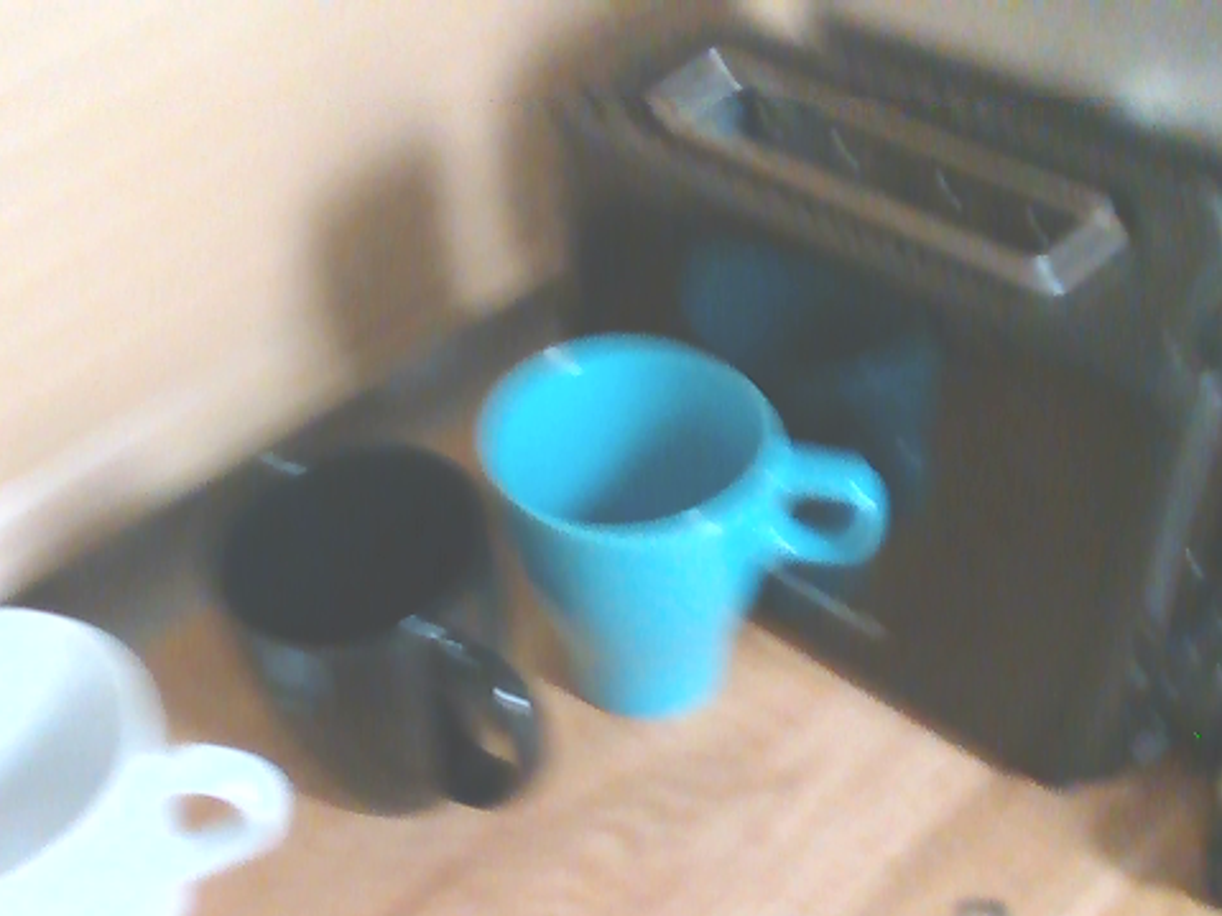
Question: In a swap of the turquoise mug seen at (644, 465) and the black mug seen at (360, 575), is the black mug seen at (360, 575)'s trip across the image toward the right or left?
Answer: Right

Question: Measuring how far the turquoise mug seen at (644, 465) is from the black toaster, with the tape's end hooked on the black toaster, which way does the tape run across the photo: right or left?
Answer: Left

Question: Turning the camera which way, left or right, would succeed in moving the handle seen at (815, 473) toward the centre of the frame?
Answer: Right

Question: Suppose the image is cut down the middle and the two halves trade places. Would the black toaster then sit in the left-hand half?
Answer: Yes

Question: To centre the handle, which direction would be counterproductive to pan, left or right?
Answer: Left

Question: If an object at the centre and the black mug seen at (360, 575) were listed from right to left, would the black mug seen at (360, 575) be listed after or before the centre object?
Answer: After

